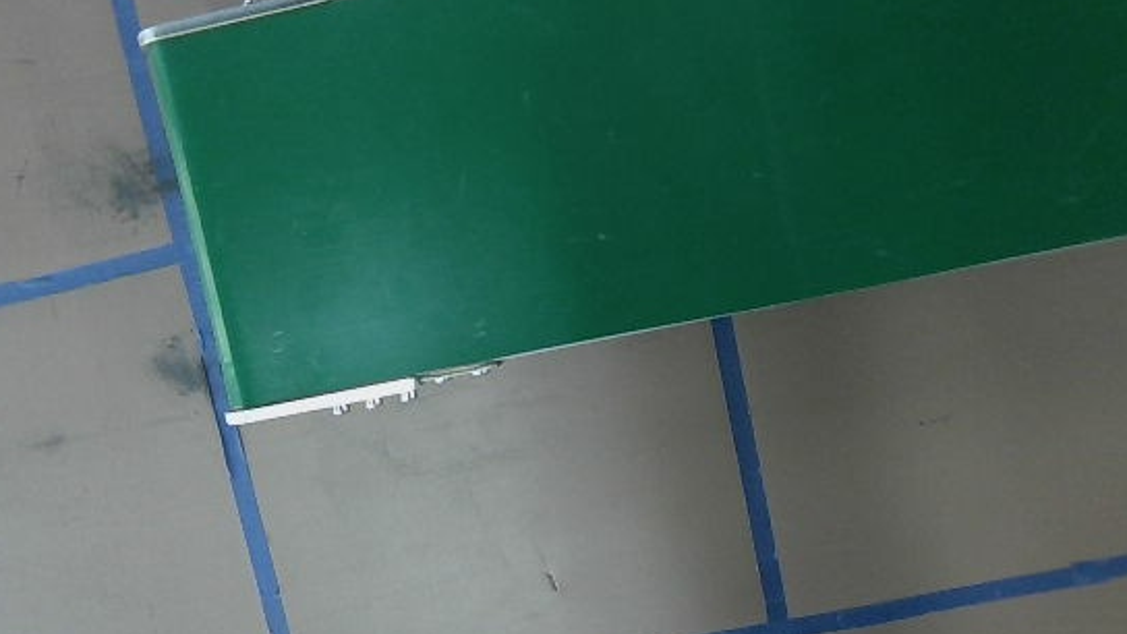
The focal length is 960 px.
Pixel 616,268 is 7 cm above the work surface.
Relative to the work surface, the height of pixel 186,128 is 7 cm.
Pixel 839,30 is 7 cm above the work surface.
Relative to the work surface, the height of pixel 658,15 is 7 cm.
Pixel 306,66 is 7 cm above the work surface.
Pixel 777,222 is 7 cm above the work surface.
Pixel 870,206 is 7 cm above the work surface.
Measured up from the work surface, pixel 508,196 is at 7 cm.
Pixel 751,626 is 0 cm above the work surface.
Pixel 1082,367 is 0 cm above the work surface.
